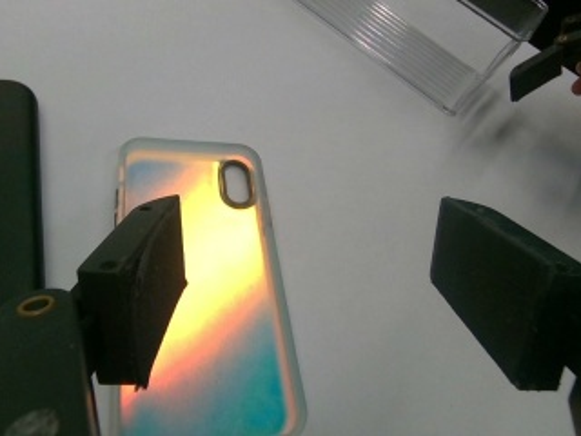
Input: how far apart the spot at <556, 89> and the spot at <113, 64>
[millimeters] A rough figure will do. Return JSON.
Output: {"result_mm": 435}
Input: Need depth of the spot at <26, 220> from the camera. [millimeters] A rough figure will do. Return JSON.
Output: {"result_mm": 158}
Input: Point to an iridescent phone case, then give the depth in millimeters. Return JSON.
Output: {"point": [220, 300], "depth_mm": 179}
